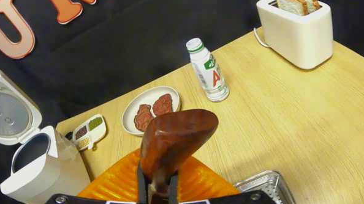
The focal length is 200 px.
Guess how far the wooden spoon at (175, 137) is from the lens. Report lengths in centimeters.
8.4 cm
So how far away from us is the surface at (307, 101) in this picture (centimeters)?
37.6 cm
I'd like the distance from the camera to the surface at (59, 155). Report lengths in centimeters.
38.8 cm
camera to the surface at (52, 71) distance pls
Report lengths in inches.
27.8 in
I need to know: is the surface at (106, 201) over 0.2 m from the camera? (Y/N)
N
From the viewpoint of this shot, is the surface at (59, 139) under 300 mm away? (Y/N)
N
